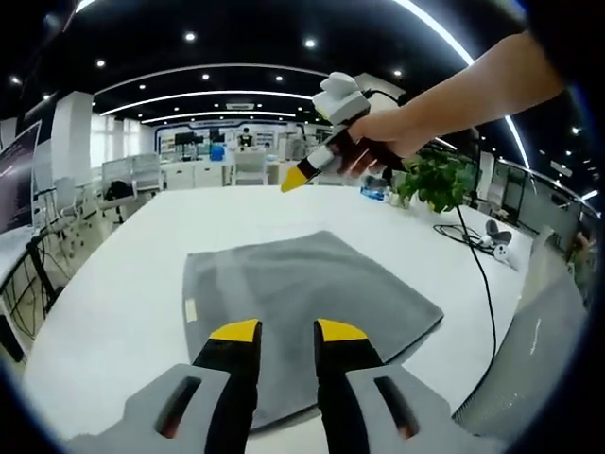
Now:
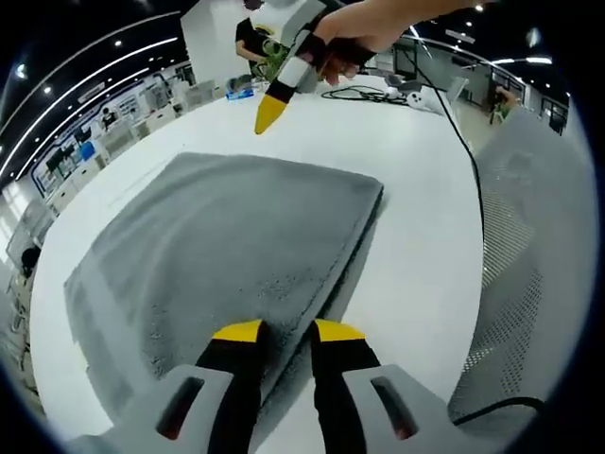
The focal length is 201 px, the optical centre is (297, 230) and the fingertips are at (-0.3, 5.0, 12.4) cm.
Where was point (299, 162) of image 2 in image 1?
[402, 280]
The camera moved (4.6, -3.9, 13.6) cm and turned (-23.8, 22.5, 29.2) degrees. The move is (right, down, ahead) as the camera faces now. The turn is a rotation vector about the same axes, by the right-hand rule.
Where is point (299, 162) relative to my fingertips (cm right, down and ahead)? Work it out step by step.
In image 1: (402, 280)
Lens distortion: too large to triangulate
Depth by eye ≈ 26.2 cm
Right of the camera ≈ 0.2 cm
Down from the camera ≈ -9.3 cm
From the fingertips = (right, down, depth) - fingertips = (0.2, -9.3, 26.2) - (-0.3, 5.0, 12.4) = (0.5, -14.3, 13.8) cm
Would the fingertips close on that exact spot? no
